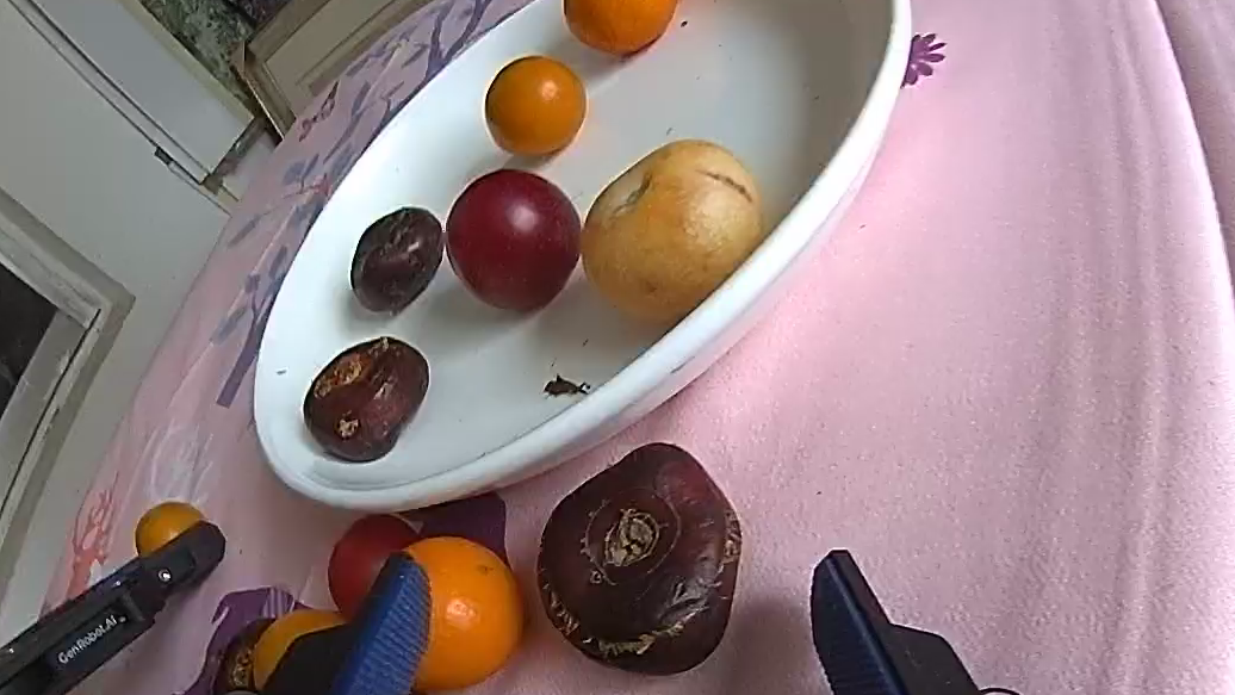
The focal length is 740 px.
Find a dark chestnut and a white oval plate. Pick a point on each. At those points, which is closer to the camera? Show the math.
Dark chestnut: at (641, 546), depth: about 13.3 cm
White oval plate: at (781, 57), depth: about 21.7 cm
Depths: 13.3 < 21.7
Closer to the camera: dark chestnut
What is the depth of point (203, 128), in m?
1.30
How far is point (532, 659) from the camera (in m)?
0.16
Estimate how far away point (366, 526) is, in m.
0.18
